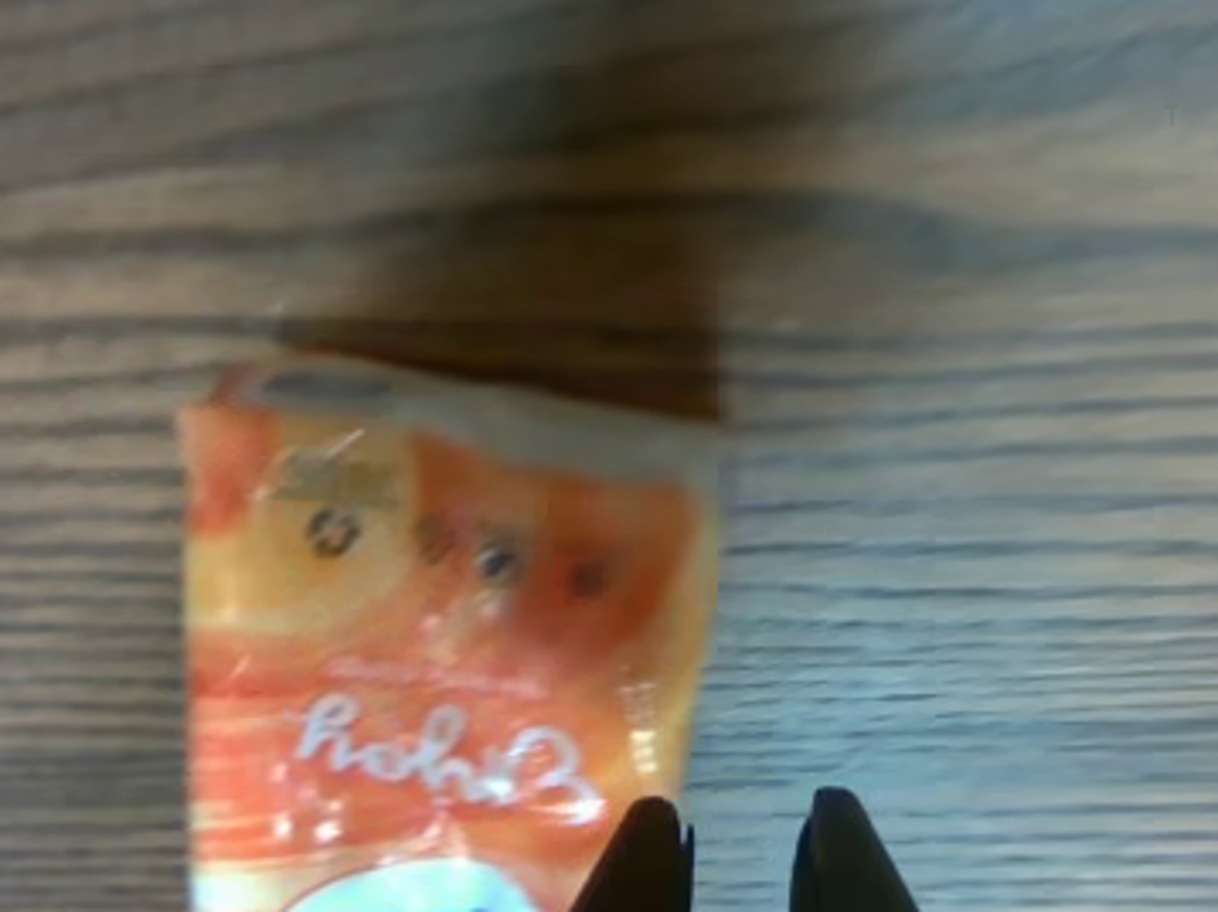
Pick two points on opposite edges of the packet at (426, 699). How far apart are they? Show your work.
Real size ≈ 5.6 cm
Opposite edges: (187, 669), (687, 733)
Size in the image = sqrt((687 - 187)^2 + (733 - 669)^2) = 504 px
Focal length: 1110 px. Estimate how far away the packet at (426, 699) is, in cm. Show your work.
Distance = focal length * real size / size in the image = 1110 * 5.6 / 504 = 12.3 cm
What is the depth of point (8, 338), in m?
0.126
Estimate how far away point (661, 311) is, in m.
0.121
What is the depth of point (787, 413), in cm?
12.4
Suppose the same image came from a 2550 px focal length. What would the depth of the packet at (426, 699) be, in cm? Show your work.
Distance = focal length * real size / size in the image = 2550 * 5.6 / 504 = 28.3 cm
